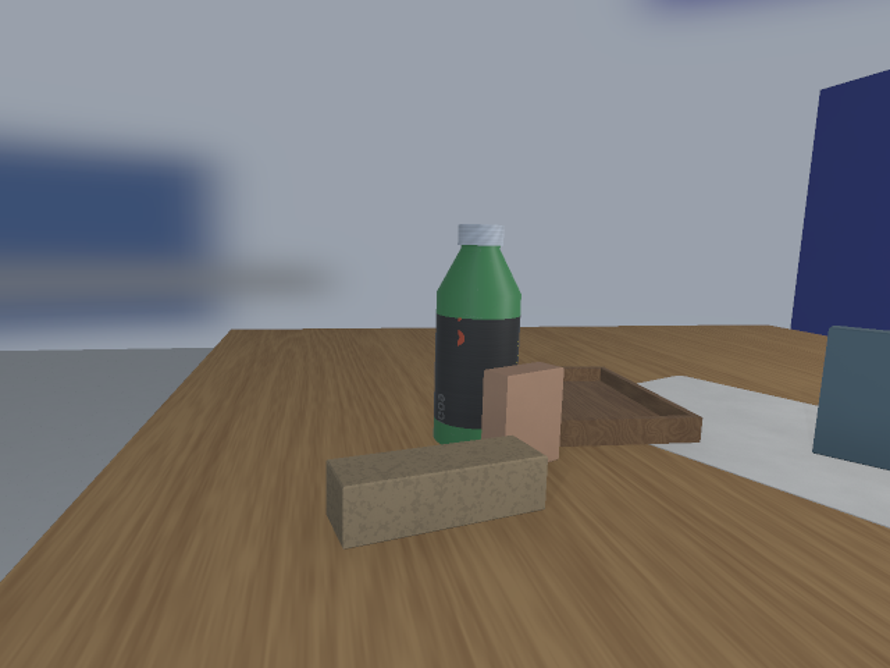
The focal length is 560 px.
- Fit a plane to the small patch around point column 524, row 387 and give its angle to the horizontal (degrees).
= 90
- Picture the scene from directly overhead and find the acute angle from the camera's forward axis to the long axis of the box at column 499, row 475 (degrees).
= 66
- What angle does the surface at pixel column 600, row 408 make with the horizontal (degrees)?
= 0
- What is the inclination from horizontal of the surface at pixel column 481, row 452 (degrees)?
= 0
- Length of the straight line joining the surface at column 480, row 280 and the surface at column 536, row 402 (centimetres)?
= 8.3
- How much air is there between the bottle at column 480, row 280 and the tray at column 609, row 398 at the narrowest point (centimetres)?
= 2.1
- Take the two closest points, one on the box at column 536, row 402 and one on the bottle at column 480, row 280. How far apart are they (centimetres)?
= 1.3
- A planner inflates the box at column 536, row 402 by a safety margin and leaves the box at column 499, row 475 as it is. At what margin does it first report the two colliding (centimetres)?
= 1.0
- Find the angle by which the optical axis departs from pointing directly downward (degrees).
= 81
